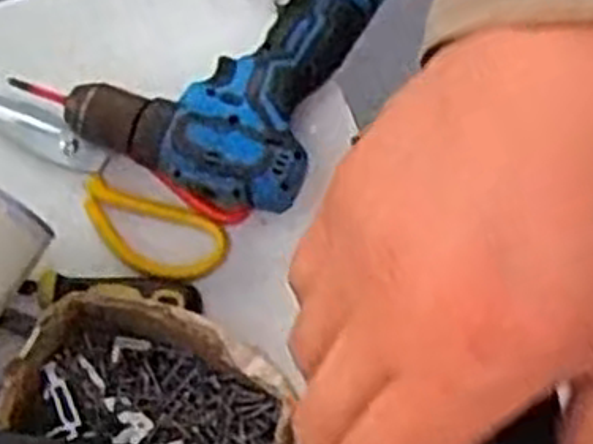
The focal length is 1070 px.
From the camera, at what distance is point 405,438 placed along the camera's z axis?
0.251 meters

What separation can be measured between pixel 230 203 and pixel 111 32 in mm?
173

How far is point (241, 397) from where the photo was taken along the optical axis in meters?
0.689

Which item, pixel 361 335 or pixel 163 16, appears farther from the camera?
pixel 163 16

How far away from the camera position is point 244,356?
2.046ft

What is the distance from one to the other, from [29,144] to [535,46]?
0.526 meters

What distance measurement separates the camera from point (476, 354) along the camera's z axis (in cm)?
23.9

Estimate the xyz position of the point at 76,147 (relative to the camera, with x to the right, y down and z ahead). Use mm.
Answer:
(-148, -50, 714)

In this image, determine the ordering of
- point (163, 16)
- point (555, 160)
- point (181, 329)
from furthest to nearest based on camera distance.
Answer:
point (163, 16)
point (181, 329)
point (555, 160)

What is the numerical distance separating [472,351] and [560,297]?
0.87 inches

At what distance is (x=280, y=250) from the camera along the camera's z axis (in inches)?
28.37

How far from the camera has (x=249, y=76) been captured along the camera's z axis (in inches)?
27.62

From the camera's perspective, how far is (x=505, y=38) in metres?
0.254

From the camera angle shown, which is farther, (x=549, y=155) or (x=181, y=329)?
(x=181, y=329)

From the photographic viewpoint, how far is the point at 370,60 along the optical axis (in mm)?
833

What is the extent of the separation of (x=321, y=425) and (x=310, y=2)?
0.479m

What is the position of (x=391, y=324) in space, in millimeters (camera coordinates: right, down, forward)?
(22, 24, 253)

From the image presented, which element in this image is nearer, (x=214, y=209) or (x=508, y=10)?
(x=508, y=10)

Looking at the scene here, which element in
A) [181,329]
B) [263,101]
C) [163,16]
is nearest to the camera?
[181,329]

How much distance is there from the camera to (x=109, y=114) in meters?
0.694

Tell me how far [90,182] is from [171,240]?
66mm

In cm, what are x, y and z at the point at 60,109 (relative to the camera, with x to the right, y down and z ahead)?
(-15.7, -7.5, 70.9)

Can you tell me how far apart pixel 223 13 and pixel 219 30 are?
0.013 m
